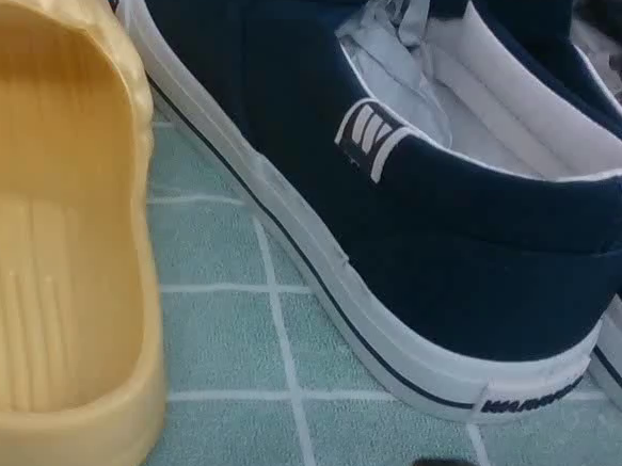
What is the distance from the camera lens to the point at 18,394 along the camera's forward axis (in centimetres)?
22.2

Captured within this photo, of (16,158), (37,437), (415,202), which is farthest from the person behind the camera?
(16,158)

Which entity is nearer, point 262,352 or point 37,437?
point 37,437

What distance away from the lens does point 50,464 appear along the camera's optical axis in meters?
0.203

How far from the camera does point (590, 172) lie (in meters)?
0.258

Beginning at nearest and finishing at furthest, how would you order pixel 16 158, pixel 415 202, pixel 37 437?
1. pixel 37 437
2. pixel 415 202
3. pixel 16 158

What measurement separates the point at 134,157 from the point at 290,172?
0.149 feet

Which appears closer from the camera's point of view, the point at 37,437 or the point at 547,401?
the point at 37,437

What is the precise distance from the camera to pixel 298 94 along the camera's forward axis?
0.278m

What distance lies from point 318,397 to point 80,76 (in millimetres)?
136

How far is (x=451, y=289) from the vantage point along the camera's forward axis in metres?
0.242

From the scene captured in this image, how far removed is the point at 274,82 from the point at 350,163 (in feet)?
0.151

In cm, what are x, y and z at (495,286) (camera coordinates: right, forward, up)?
(4.4, 23.8, -1.3)

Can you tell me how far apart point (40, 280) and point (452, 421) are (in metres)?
0.117

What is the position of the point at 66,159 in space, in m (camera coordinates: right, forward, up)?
(-0.074, 0.290, 0.023)

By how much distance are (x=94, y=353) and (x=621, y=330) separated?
14.3cm

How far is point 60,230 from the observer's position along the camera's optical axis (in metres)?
0.268

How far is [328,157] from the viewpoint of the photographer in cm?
26.4

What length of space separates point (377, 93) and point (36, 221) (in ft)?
0.352

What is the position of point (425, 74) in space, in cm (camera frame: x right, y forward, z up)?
(3.5, 31.2, 4.9)

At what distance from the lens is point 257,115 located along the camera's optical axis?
293 mm

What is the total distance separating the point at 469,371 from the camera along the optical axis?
254 mm
